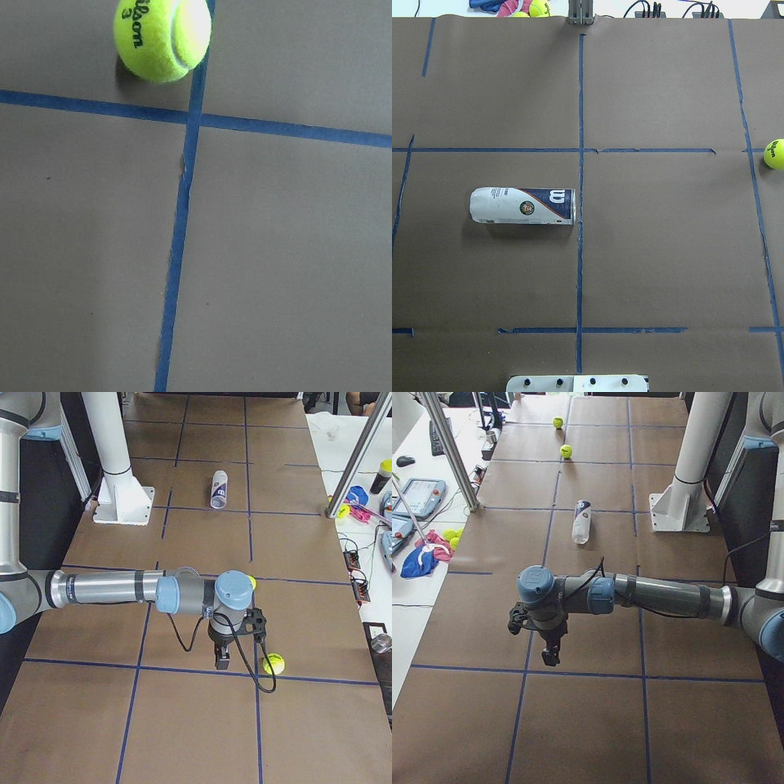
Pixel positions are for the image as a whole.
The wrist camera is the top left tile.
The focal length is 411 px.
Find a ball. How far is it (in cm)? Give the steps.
Position in the image: (161, 36)
Edges: (114, 41), (209, 41)
Size in pixels = 209 - 114 = 95 px
True size ≈ 6.3 cm
Depth = focal length × true size / size in pixels = 411 × 6.3 / 95 = 27.3 cm
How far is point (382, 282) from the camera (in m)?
0.332
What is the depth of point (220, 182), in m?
0.327
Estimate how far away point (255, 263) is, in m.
0.332
